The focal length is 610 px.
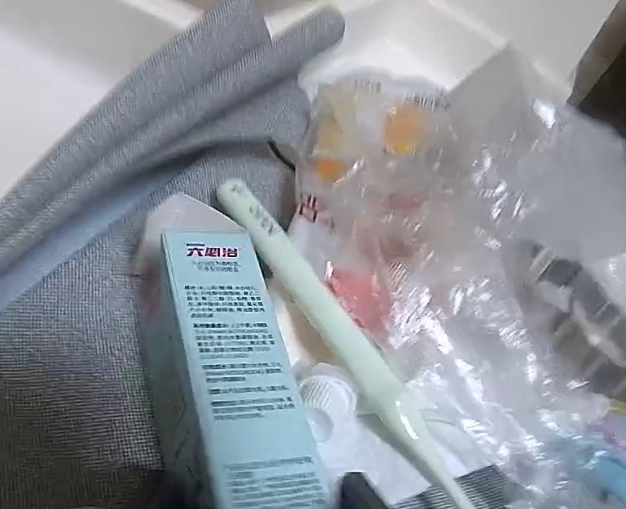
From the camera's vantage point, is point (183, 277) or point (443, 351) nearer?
point (183, 277)

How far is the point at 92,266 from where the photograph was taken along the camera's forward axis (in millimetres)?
205

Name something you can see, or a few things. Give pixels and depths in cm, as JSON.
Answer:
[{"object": "pale green toothbrush", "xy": [349, 344], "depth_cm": 20.2}, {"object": "grey cloth", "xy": [17, 365], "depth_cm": 16.9}, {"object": "light blue toothpaste box", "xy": [234, 365], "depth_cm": 15.2}]

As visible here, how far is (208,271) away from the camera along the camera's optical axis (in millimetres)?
171

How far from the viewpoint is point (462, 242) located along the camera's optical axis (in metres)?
0.222

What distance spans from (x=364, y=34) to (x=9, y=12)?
0.231 metres

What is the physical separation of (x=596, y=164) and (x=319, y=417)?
0.179 metres

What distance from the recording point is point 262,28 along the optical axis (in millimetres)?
258

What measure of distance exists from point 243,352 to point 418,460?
0.076 m

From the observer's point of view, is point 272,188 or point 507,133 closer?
point 507,133

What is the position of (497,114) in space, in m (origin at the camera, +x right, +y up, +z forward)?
(0.073, 0.057, 0.231)

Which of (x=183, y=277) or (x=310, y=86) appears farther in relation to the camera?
(x=310, y=86)

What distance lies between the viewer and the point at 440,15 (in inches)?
16.80

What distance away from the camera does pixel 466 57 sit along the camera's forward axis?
0.435 m

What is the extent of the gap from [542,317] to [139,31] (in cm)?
22.2

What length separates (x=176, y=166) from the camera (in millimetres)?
241

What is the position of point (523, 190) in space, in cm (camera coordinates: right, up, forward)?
(7.9, 2.6, 22.0)

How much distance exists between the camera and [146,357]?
18.5 cm
